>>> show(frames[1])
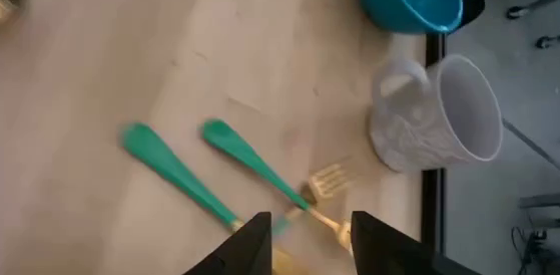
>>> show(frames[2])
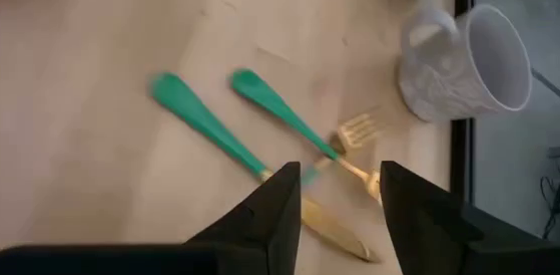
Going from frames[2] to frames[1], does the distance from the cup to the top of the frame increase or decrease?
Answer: increase
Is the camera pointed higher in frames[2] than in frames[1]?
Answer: no
